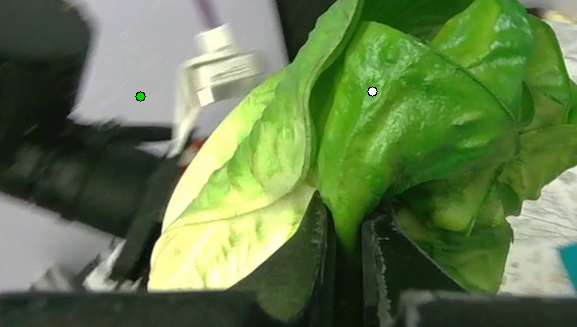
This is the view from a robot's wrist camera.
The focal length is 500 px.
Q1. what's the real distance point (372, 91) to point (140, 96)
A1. 31.0 inches

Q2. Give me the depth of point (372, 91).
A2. 4.4 inches

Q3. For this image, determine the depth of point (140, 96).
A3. 33.5 inches

